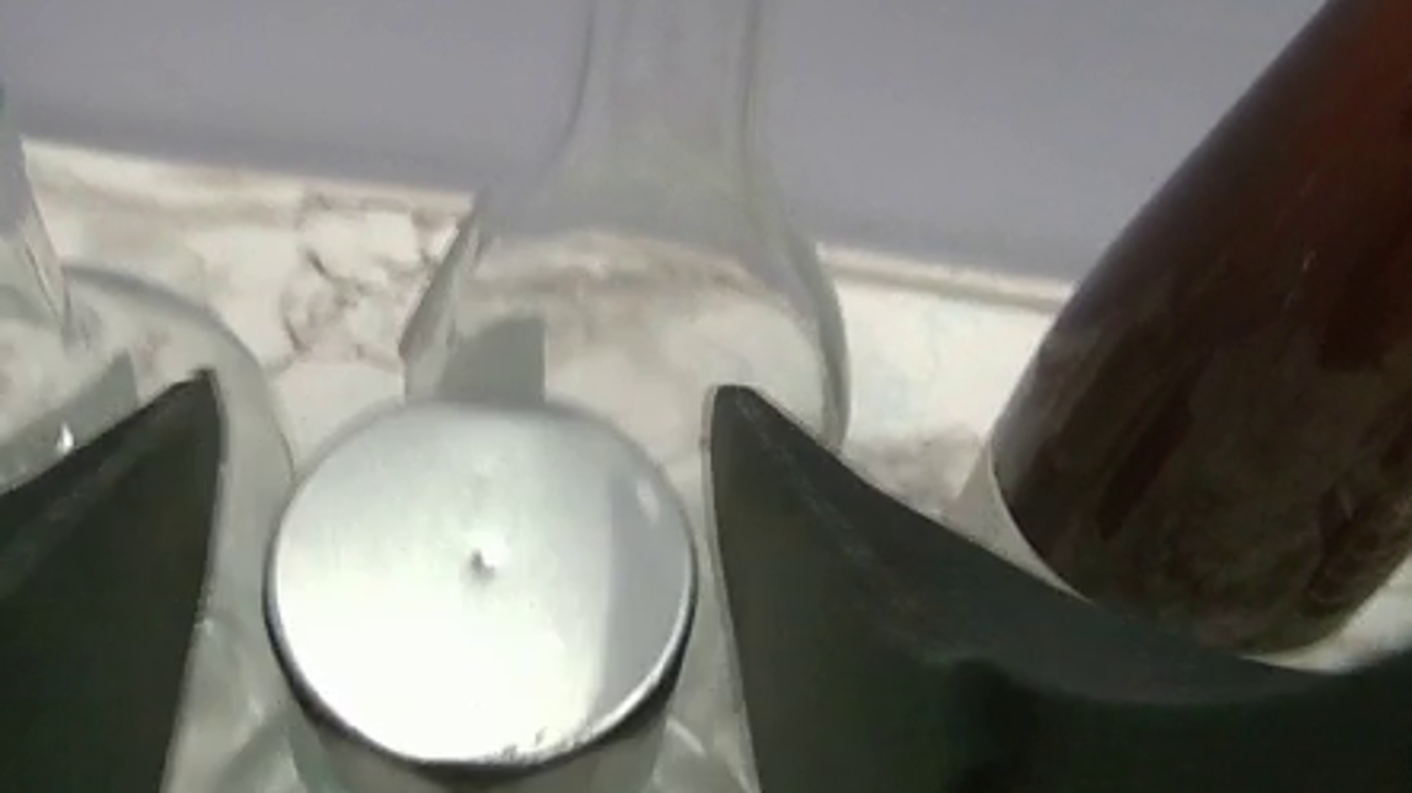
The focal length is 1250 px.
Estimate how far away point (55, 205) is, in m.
0.463
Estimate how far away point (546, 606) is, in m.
0.092
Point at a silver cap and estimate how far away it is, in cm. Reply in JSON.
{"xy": [479, 562], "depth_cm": 9.4}
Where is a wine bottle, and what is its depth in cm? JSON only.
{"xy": [1251, 415], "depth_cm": 20.6}
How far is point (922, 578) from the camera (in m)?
0.088
